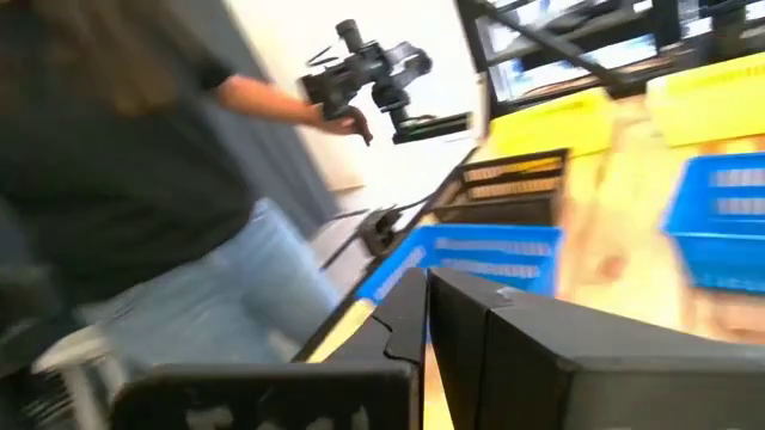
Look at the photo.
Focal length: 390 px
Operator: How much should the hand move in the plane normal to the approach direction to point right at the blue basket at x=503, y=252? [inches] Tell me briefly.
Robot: You'd move 4 in to the right and 4 in down.
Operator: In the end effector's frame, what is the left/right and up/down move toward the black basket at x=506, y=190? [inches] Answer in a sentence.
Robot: Move the gripper 5 in to the right and 4 in down.
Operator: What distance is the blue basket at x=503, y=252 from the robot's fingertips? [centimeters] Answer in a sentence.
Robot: Distance from the claw tips to the blue basket at x=503, y=252 is estimated at 26 cm.
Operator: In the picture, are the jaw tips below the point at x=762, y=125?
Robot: Yes.
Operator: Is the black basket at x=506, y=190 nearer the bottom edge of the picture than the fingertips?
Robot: No.
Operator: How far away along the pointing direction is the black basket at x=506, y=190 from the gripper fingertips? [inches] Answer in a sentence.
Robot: Measured along the approach axis, the fingertips are short of the black basket at x=506, y=190 by 15 in.
